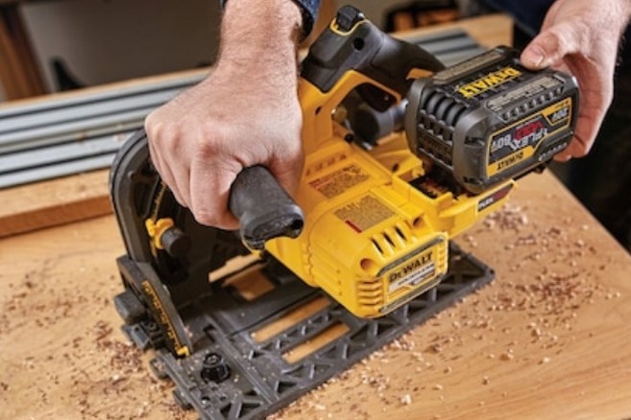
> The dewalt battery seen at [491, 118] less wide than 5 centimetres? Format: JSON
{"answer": false}
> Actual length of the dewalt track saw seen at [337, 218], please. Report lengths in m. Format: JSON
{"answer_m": 0.341}
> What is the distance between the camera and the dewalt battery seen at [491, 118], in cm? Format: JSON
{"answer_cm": 83.0}
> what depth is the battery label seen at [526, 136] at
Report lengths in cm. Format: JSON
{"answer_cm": 85.8}
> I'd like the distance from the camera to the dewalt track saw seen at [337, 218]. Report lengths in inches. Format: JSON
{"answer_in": 34.3}
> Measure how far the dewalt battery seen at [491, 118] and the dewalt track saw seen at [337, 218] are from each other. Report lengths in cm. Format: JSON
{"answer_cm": 12.4}
